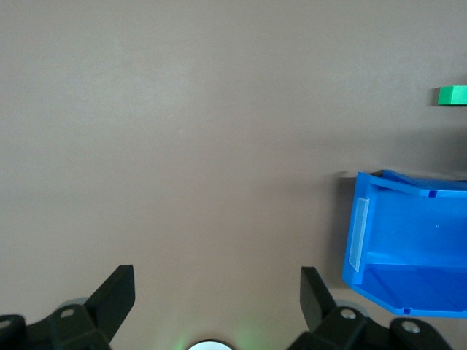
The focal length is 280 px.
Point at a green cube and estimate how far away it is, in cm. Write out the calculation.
Pixel: (454, 94)
Endpoints: (452, 85), (452, 104)
Apparent span = 104 − 85 = 19 px
Real span ≈ 3.4 cm
Distance = focal length × real span / apparent span = 280 × 3.4 / 19 = 50.1 cm
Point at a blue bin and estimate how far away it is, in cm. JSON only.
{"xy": [406, 262], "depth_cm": 63.6}
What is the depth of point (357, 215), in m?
0.57
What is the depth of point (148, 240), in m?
0.64
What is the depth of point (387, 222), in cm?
61.6
